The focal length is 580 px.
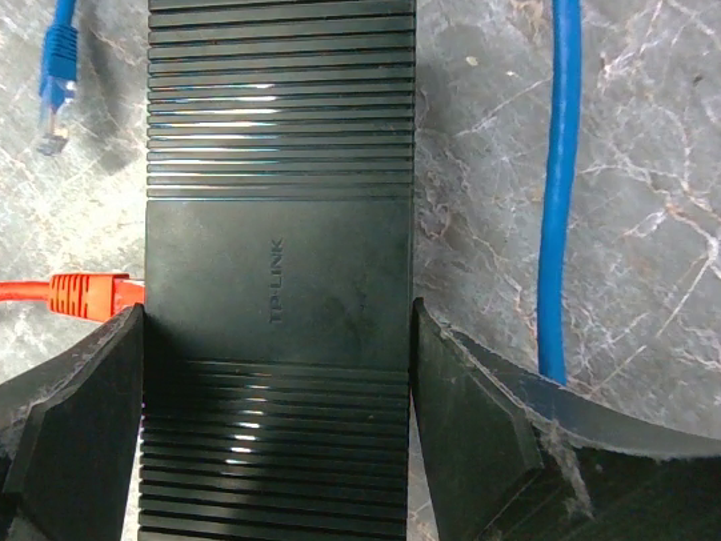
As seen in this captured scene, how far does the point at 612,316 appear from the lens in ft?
0.577

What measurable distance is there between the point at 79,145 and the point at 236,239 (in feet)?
0.289

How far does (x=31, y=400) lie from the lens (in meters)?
0.081

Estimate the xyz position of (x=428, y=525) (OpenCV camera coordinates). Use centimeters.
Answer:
(2.0, 7.7, 17.9)

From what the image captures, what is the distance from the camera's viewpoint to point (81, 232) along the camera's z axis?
18.3 centimetres

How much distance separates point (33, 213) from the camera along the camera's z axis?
184 millimetres

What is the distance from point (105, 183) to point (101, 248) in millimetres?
22

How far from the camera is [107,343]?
0.109 meters

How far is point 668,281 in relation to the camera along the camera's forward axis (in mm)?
175

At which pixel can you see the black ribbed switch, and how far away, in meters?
(279, 264), 0.134 meters

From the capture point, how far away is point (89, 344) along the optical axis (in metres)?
0.108

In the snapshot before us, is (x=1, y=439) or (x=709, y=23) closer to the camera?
(x=1, y=439)

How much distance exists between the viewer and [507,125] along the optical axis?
0.176 meters

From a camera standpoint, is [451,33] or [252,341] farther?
[451,33]

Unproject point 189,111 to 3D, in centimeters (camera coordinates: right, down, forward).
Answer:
(-4.1, -3.9, 13.4)

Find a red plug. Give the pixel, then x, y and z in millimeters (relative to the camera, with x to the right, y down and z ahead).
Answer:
(88,293), at (-74, 6, 148)

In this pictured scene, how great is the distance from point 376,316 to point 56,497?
2.96 inches

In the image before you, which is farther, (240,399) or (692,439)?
(240,399)

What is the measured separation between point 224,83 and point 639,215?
122mm
